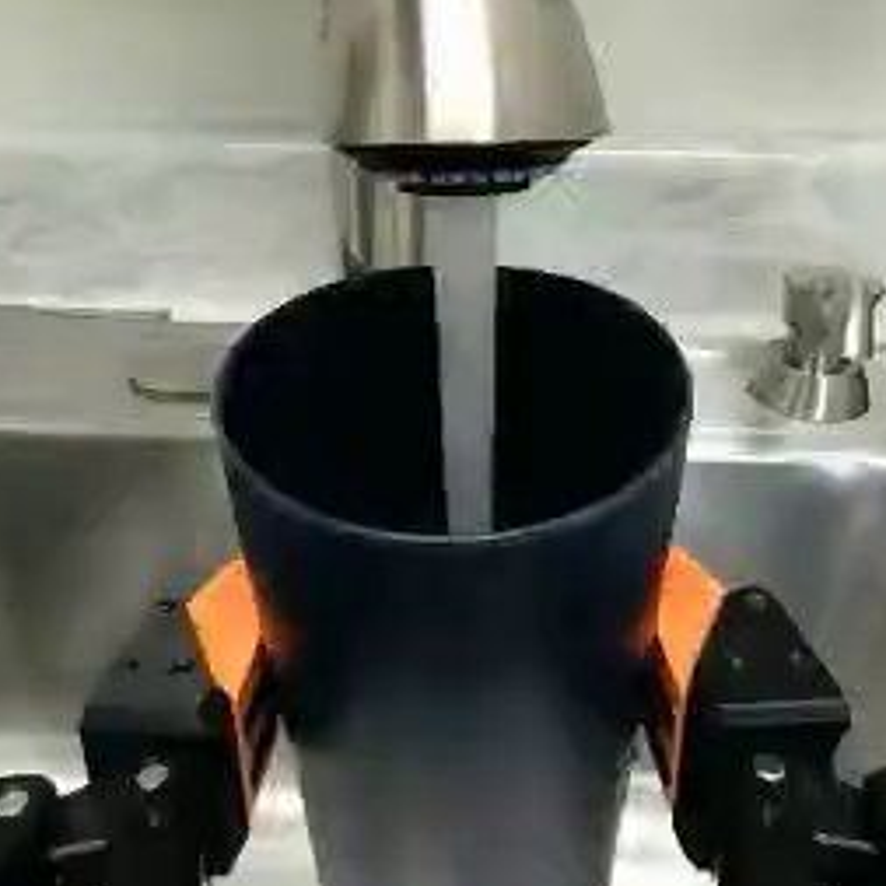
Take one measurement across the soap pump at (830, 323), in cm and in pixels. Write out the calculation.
Actual size ≈ 6.6 cm
Opposite edges: (801, 418), (847, 271)
Apparent size = √((847 - 801)² + (418 - 271)²) = 154 px
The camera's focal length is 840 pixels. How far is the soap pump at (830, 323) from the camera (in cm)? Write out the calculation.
Distance from the camera = focal length × actual size / apparent size = 840 × 6.6 / 154 = 36.0 cm
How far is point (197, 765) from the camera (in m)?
0.124
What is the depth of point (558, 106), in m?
0.137
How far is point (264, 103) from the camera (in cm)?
44.6
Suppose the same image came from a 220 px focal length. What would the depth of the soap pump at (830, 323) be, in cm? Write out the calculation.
Distance from the camera = focal length × actual size / apparent size = 220 × 6.6 / 154 = 9.4 cm
